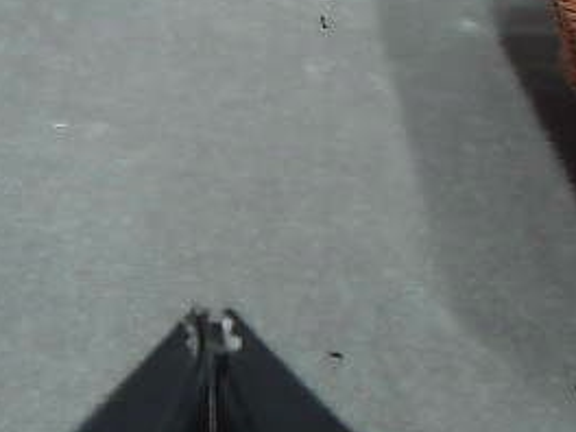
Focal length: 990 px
i need the depth for the point at x=308, y=293
[cm]
32.8 cm

Which has the larger distance to the camera, the point at x=441, y=156 or the point at x=90, y=16?
the point at x=90, y=16

depth from camera for the point at x=160, y=358
[cm]
11.4 cm

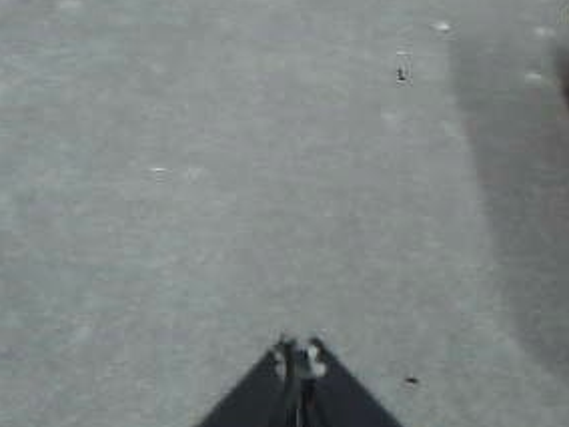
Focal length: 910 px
i need the depth for the point at x=71, y=15
[cm]
54.6 cm

Which has the larger distance to the camera, the point at x=121, y=133 or the point at x=333, y=307?
the point at x=121, y=133

depth from camera for the point at x=301, y=159
[cm]
41.6 cm

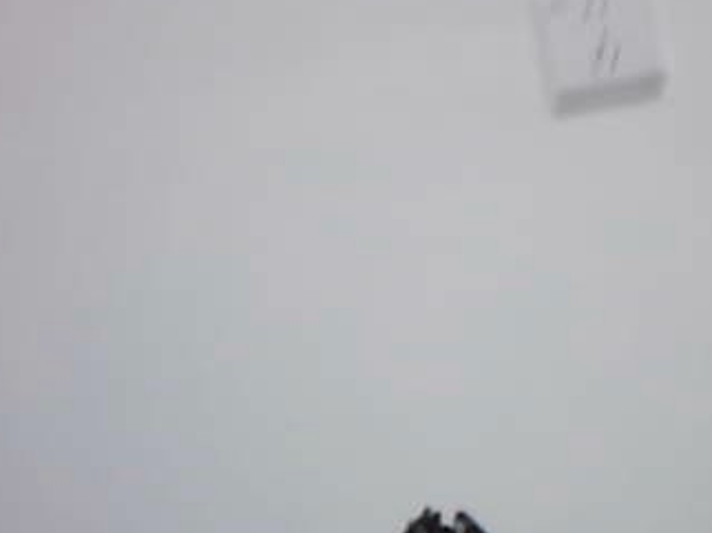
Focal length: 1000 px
i need the depth for the point at x=147, y=63
[cm]
80.4 cm

depth from camera for the point at x=341, y=301
[cm]
79.2 cm

